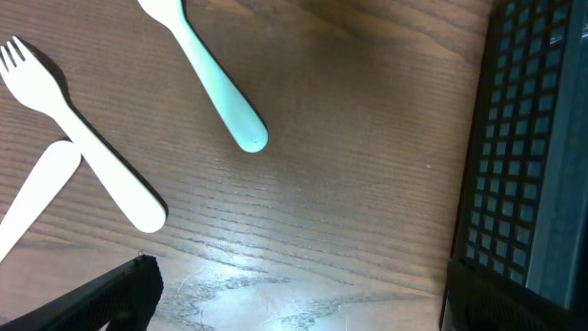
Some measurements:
depth at the spot at (268, 125) - 224 mm.
lens-to-spot at (40, 8) distance - 211 mm.
dist the spot at (567, 169) to the spot at (75, 148) - 362 mm.
the spot at (75, 148) camera distance - 214 mm.
the spot at (119, 237) behind the spot at (147, 310) (depth) - 129 mm.
depth of the spot at (567, 169) - 232 mm.
depth reading for the spot at (540, 12) - 180 mm.
spatial distance the spot at (268, 125) to the spot at (119, 237) - 132 mm.
